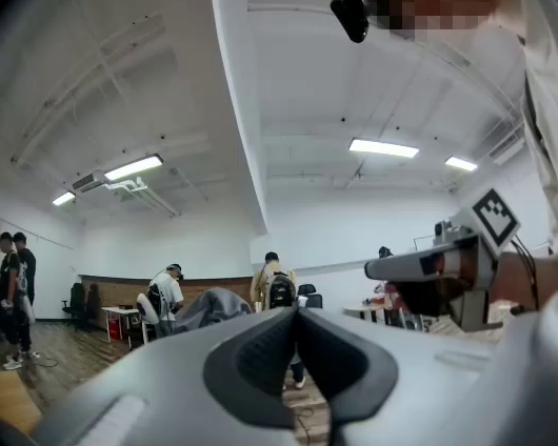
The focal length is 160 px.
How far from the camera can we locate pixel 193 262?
3.16 metres

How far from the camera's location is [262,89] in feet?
5.97

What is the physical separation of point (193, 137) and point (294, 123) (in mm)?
1664

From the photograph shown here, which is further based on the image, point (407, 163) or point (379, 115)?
point (407, 163)

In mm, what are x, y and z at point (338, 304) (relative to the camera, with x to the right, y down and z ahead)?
(1152, 1614, 2763)

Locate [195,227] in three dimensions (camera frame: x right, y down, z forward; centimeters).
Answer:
(-190.2, 9.6, 342.8)

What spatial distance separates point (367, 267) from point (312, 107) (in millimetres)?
2674

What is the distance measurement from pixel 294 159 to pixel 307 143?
44.0cm

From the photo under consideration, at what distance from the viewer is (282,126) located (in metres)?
2.37

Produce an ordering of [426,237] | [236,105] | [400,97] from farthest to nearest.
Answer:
[426,237], [400,97], [236,105]

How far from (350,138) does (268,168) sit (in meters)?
1.65

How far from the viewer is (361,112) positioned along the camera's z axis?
2.09m

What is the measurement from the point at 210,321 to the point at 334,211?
3364 millimetres

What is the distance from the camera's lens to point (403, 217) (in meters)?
3.33

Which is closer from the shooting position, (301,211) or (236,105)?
(236,105)

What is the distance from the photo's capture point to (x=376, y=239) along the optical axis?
316.0 centimetres

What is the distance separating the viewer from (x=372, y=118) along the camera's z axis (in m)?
2.18

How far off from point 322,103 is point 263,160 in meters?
1.32

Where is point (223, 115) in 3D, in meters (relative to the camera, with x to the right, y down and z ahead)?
(-0.346, -0.657, 0.854)

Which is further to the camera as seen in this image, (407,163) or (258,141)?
(407,163)

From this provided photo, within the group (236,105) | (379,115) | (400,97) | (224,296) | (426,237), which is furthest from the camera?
(426,237)

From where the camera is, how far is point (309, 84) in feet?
5.77

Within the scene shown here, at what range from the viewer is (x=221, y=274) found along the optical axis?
3.05 metres
